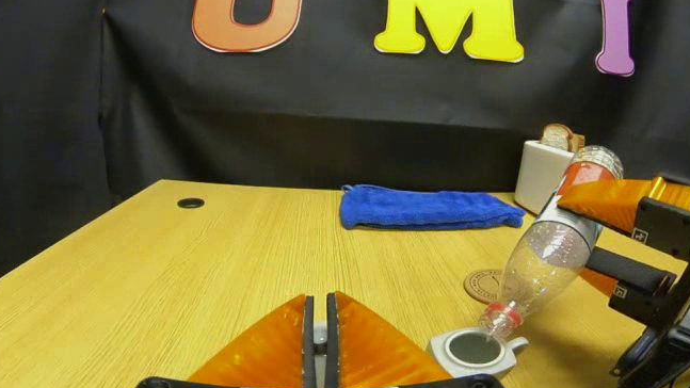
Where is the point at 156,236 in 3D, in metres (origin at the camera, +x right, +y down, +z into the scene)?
(-0.280, 0.079, 0.453)

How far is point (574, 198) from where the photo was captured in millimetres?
208

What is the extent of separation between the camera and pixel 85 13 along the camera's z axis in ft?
1.76

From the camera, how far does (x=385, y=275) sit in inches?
16.67

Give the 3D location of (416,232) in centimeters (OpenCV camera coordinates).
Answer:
(11.9, 7.5, 55.8)

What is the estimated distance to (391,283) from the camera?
407 millimetres

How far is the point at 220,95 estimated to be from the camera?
2.316 ft

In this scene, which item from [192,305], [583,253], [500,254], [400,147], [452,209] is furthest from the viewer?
[400,147]

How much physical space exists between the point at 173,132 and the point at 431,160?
62.1 centimetres

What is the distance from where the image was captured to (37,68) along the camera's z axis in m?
0.46

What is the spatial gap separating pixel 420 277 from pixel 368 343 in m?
0.33

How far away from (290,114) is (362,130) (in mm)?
161

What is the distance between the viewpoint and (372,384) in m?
0.09

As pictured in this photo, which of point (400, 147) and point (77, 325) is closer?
point (77, 325)

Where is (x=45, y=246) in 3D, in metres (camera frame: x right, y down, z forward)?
(-0.695, 0.170, 0.563)

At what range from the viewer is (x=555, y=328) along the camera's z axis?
29.7 centimetres

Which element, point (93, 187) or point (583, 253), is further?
point (93, 187)

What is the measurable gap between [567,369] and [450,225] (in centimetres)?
36.9

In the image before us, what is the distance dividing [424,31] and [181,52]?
0.57m

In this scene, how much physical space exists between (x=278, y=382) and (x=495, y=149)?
74.4cm

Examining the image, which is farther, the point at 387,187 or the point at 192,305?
the point at 387,187

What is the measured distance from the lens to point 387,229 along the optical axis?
22.22 inches

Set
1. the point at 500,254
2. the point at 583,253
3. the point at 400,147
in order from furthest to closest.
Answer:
1. the point at 400,147
2. the point at 500,254
3. the point at 583,253
